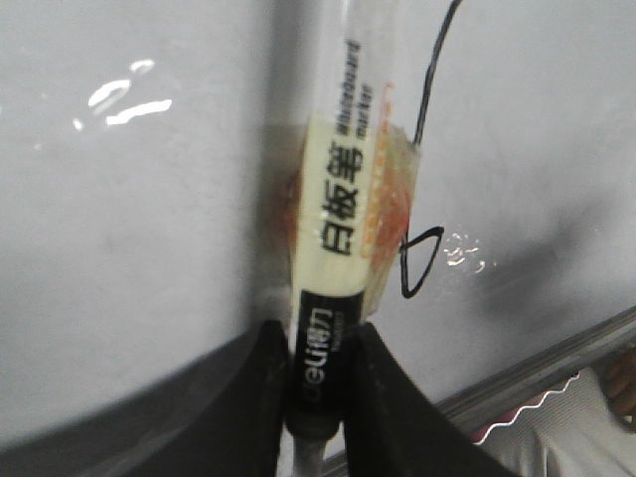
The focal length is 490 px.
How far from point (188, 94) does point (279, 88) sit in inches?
0.84

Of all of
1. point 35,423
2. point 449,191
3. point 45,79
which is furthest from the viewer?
point 449,191

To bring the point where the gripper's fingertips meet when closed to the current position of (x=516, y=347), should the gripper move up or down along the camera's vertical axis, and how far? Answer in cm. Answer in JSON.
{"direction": "down", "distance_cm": 2.7}

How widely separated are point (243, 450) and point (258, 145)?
59 millimetres

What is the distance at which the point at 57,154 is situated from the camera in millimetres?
82

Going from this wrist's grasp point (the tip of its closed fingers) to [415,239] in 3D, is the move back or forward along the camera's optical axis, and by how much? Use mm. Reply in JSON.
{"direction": "forward", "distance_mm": 35}

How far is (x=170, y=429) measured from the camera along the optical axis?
0.394 ft

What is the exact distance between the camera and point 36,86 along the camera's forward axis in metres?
0.077

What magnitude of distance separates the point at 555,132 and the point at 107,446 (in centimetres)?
16.5

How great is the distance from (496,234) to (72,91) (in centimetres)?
14.4

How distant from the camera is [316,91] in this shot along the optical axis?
101 millimetres

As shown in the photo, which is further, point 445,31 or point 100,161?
point 445,31

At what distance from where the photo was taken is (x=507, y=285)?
0.648ft

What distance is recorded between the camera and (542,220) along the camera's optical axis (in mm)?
191

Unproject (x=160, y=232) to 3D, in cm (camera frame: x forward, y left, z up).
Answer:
(9.8, 3.1, -0.3)

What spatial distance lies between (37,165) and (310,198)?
49 millimetres

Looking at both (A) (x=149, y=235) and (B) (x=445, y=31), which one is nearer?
(A) (x=149, y=235)

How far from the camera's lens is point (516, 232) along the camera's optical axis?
0.183 metres

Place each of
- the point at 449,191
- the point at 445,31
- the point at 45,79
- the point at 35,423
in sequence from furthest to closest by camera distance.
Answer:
the point at 449,191
the point at 445,31
the point at 35,423
the point at 45,79

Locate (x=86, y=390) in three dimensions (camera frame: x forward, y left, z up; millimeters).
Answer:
(103, 48, -36)

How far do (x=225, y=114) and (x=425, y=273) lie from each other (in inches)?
3.66

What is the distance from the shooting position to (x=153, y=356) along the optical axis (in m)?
0.109

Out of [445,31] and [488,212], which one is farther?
[488,212]

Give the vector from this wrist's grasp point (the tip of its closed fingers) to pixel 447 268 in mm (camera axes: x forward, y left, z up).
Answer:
(51, -44, 16)

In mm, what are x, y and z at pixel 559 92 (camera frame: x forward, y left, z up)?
(164, -80, 42)

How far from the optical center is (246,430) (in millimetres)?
71

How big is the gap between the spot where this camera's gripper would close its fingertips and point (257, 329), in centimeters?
1.7
